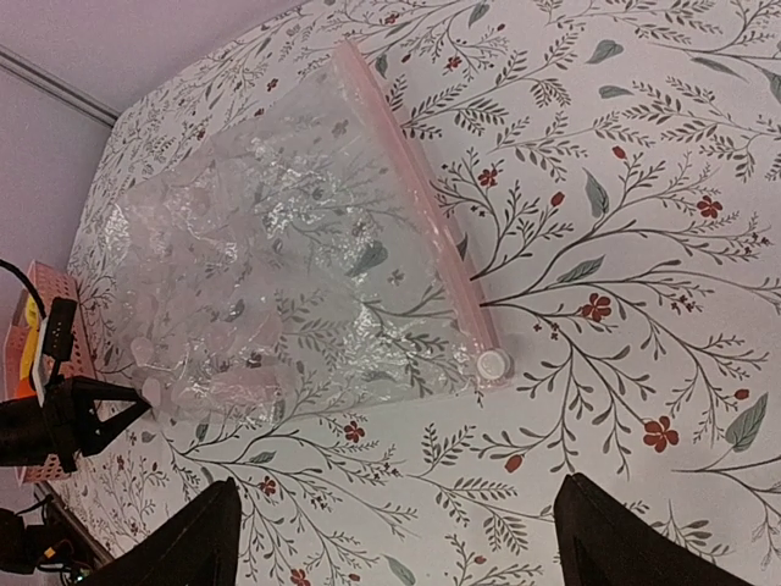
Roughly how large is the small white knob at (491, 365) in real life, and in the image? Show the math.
Actual size ≈ 1.8 cm
Edges: (477, 365), (510, 365)
Size in the image = 510 - 477 = 33 px
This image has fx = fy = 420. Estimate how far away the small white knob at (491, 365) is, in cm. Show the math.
Depth = focal length * actual size / size in the image = 420 * 1.8 / 33 = 22.9 cm
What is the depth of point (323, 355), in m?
0.28
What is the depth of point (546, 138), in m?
0.24
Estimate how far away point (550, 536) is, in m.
0.18
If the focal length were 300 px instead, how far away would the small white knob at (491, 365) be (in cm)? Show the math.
Depth = focal length * actual size / size in the image = 300 * 1.8 / 33 = 16.4 cm
